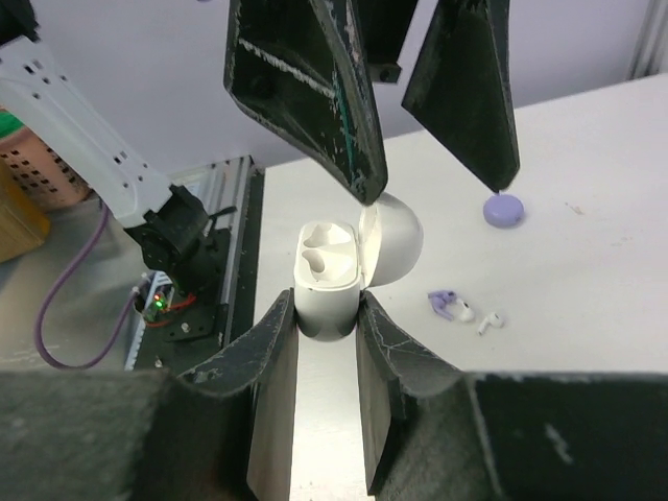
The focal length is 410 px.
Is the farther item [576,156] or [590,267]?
[576,156]

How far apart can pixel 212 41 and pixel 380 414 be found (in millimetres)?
700

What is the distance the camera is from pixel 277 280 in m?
0.56

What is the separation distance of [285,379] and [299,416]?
35.1 cm

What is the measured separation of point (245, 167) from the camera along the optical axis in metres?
0.77

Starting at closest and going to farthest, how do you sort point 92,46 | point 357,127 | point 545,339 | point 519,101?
1. point 357,127
2. point 545,339
3. point 92,46
4. point 519,101

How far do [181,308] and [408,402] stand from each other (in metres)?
0.54

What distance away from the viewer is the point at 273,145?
78.4cm

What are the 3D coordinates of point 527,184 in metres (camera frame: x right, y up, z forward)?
(0.271, 0.095, 0.567)

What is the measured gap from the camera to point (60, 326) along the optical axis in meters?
0.59

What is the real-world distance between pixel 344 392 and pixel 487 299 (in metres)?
0.19

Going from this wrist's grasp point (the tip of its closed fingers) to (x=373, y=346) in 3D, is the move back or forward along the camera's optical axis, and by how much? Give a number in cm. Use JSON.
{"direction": "back", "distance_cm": 5.5}

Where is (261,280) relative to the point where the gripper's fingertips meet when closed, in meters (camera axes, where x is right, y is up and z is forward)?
(-0.098, -0.022, 0.413)

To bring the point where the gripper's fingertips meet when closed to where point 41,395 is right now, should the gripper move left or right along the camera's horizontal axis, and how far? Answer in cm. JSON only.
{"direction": "left", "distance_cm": 2.2}

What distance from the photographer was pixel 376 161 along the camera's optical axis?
0.404 feet

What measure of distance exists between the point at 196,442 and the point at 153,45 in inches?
29.18

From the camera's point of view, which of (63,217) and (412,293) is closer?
(412,293)

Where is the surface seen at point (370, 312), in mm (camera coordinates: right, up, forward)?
(10, -17, 117)

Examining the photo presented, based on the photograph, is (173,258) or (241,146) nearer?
(173,258)

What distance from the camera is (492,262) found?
0.49 metres

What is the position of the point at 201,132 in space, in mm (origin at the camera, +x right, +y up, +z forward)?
(-246, 223, 757)

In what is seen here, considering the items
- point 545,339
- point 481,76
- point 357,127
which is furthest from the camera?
point 545,339

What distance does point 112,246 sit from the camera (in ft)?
2.27

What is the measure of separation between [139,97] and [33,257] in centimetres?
34.4

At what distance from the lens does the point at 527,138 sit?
2.075 ft

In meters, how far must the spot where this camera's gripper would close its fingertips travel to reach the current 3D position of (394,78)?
0.12

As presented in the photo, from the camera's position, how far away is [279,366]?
85mm
